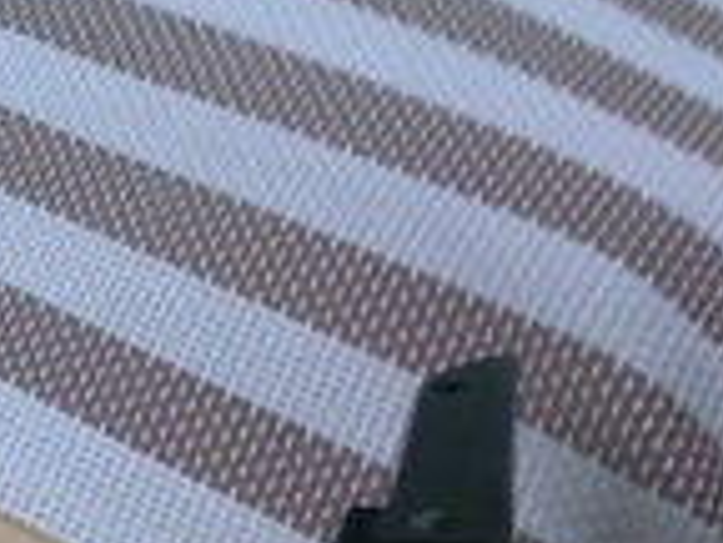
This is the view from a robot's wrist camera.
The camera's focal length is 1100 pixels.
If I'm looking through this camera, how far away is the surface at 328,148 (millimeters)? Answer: Roughly 174 millimeters from the viewpoint.
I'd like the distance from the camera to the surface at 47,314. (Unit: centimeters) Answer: 16.3 centimeters, roughly.
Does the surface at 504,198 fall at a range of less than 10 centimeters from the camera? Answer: no
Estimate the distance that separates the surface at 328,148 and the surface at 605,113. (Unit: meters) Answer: Somewhere around 0.043 meters.
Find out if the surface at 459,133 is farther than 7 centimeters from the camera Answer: yes
